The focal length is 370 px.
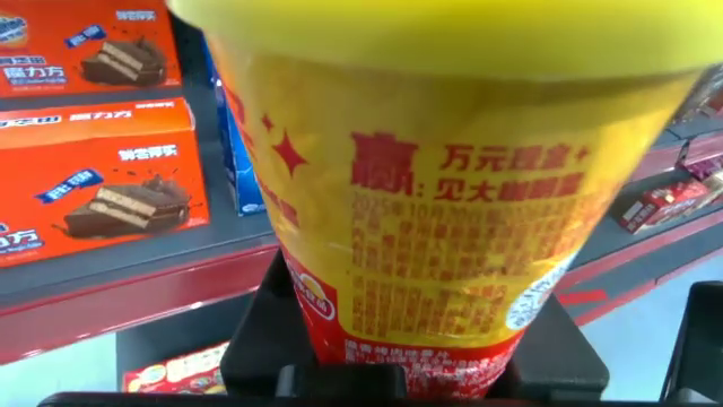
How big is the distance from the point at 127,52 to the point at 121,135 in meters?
0.211

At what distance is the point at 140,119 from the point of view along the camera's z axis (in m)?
0.234

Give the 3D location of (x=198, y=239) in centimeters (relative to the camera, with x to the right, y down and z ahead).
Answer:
(-12.5, 2.6, 28.8)

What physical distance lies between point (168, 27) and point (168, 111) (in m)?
0.189

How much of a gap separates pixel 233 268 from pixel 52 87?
0.271 m

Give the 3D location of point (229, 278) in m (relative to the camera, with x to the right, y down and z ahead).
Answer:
(-0.105, 0.059, 0.302)

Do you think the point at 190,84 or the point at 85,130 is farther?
the point at 190,84

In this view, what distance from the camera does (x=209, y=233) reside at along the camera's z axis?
0.294 meters

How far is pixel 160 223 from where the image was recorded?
0.907ft

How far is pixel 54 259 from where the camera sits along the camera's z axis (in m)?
0.255

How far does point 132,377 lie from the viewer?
507 millimetres

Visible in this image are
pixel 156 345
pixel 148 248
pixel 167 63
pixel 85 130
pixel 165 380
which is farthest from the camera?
pixel 156 345

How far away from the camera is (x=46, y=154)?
210 millimetres

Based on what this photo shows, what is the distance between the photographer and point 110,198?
0.244 metres

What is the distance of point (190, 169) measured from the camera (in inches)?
10.09

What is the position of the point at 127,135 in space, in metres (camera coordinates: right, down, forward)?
(-0.140, -0.043, 0.223)

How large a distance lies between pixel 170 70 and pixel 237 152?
209 mm

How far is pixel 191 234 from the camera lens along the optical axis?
0.290 m

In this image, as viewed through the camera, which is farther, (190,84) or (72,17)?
(190,84)

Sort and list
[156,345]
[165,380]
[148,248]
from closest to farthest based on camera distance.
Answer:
[148,248] → [165,380] → [156,345]

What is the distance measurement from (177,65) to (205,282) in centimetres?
25.6

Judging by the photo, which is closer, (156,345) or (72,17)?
(72,17)
